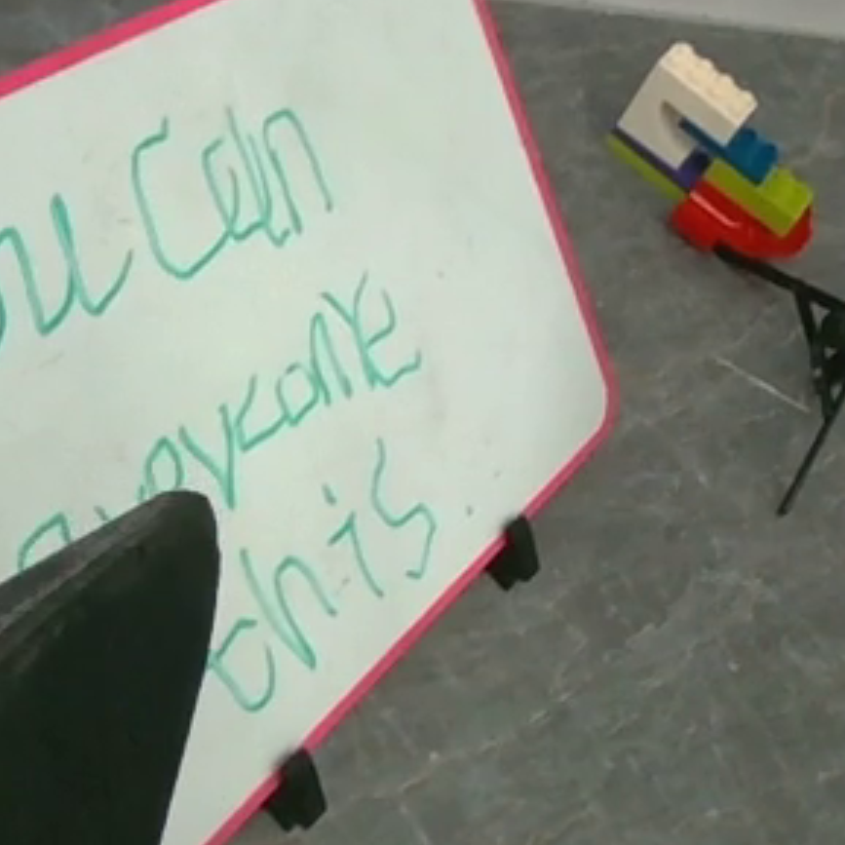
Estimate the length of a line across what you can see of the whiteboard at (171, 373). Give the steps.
Physical size ≈ 27.5 cm
Endpoints: (36, 65), (327, 726)
Apparent size = √((327 - 36)² + (726 - 65)²) = 722 px
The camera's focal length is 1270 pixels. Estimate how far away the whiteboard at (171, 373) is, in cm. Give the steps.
Depth = focal length · physical size / apparent size = 1270 · 27.5 / 722 = 48.4 cm
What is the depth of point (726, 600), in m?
0.666
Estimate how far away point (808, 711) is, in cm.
64.8
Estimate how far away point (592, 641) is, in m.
0.617
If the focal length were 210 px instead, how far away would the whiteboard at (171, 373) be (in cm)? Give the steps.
Depth = focal length · physical size / apparent size = 210 · 27.5 / 722 = 8.0 cm
